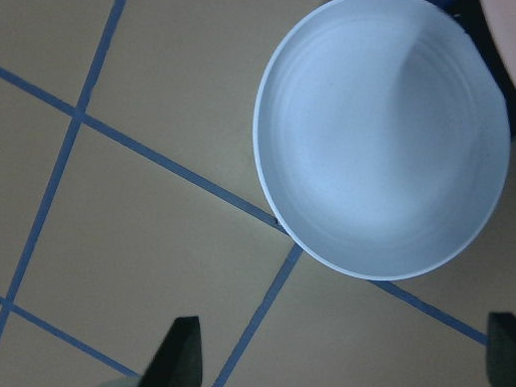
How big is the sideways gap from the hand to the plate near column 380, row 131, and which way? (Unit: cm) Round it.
From here, 5 cm right.

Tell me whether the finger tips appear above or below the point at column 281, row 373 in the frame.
In the frame, the finger tips are above the point at column 281, row 373.

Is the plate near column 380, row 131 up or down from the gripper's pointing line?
Shift up.

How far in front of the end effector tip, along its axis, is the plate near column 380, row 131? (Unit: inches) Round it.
9 in.

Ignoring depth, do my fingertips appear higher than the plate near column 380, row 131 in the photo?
No.

